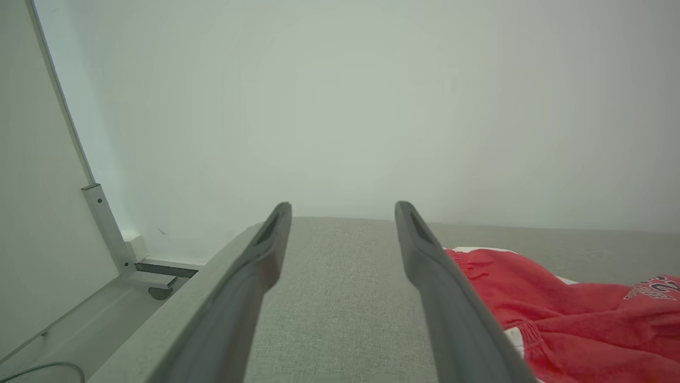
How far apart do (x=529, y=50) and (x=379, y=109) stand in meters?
0.319

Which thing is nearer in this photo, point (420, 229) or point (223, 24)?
point (420, 229)

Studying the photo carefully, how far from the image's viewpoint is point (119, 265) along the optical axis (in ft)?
2.873

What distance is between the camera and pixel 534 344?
0.210 metres

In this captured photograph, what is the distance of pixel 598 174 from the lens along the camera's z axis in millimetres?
556

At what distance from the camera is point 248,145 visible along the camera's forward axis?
0.709 m

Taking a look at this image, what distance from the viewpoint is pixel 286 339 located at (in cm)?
27.7

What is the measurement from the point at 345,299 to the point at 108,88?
37.06 inches

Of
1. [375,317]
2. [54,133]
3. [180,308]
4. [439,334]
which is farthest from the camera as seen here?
[54,133]

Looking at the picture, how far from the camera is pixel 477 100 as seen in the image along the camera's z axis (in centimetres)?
55.4

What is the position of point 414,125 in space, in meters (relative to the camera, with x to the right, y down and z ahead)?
(0.173, -0.180, 0.599)

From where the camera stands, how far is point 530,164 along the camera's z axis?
578mm

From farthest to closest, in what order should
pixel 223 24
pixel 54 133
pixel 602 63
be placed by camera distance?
pixel 54 133
pixel 223 24
pixel 602 63

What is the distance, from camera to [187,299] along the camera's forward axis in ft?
1.162

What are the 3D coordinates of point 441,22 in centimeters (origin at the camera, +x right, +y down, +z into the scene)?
(20.6, -36.8, 51.7)

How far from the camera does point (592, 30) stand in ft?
1.536

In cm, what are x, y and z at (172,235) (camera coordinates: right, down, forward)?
(-59.0, 11.6, 90.0)

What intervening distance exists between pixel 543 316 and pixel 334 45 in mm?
607

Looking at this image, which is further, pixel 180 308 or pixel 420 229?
pixel 180 308

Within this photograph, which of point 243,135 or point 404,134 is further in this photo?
point 243,135

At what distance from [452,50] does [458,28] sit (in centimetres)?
4.0

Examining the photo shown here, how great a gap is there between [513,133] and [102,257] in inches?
49.83

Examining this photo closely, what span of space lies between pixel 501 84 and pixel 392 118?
234 mm
